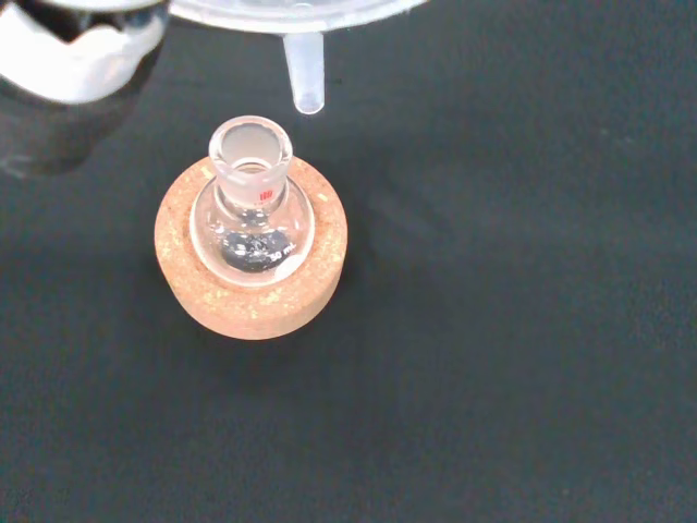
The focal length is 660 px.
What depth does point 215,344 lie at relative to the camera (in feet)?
0.935

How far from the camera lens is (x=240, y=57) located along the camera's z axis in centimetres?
33.6

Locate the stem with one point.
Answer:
[305,75]

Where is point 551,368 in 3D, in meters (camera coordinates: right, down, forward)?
(0.089, 0.047, 0.296)

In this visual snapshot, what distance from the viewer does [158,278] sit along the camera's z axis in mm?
292

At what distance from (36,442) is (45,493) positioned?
0.065 ft

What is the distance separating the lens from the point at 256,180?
0.222m

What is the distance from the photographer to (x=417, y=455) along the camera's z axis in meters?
0.277

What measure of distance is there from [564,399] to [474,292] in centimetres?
6.0

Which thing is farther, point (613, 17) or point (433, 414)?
point (613, 17)

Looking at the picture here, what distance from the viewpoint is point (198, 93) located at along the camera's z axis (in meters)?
0.326

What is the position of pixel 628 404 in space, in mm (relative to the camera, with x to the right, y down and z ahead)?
(122, 63, 295)

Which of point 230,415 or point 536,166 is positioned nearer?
point 230,415

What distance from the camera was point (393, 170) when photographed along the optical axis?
1.059 feet

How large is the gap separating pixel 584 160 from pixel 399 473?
0.589 ft

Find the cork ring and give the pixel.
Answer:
[252,284]

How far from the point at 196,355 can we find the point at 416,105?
0.164m

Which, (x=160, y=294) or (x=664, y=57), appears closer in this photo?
(x=160, y=294)

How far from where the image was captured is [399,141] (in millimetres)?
329
